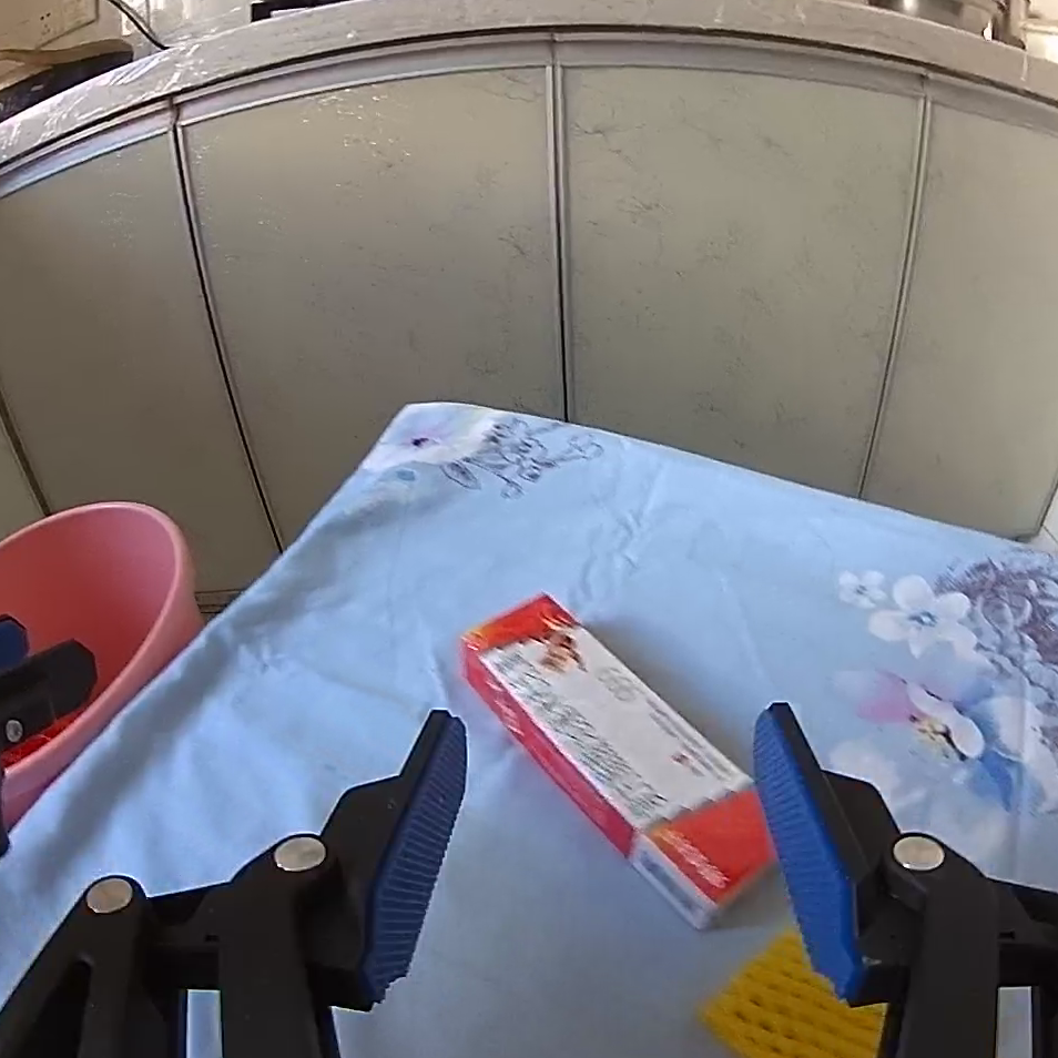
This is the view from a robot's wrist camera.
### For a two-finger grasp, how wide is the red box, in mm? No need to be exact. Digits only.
46

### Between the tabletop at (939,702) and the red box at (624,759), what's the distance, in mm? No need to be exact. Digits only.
138

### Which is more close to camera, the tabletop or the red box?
red box

